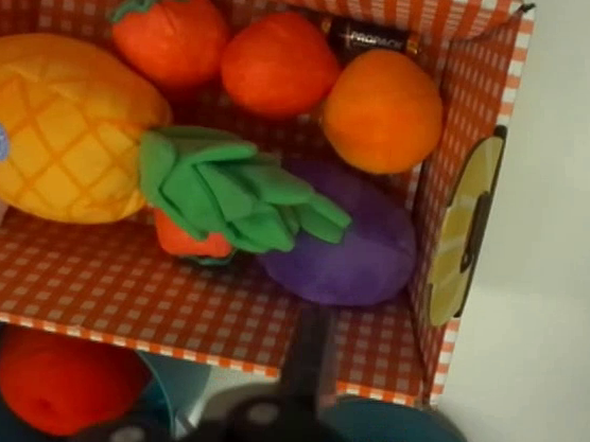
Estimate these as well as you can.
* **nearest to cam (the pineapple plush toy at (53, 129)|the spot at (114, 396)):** the pineapple plush toy at (53, 129)
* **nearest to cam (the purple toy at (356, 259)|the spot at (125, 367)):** the purple toy at (356, 259)
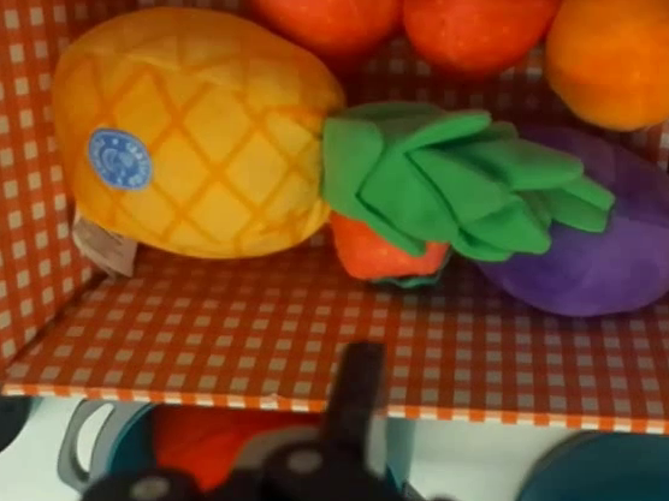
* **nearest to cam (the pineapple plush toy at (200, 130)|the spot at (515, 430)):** the pineapple plush toy at (200, 130)
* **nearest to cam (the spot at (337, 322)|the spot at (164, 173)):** the spot at (164, 173)
